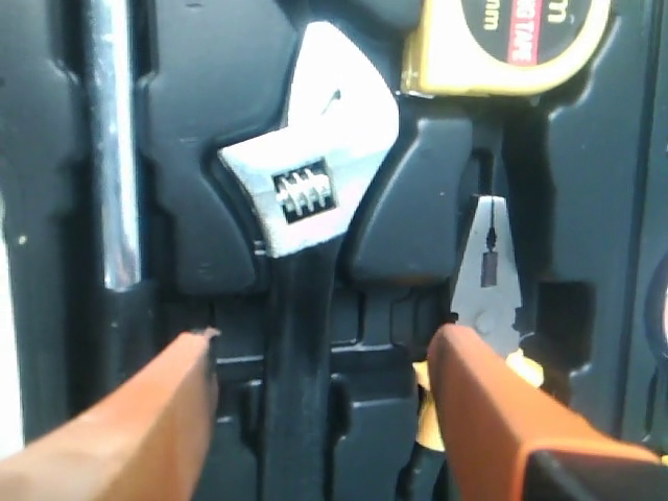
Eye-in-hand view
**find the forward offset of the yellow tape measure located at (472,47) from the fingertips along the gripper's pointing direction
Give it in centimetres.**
approximately 5.0cm

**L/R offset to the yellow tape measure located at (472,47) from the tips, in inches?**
right: 1.6in

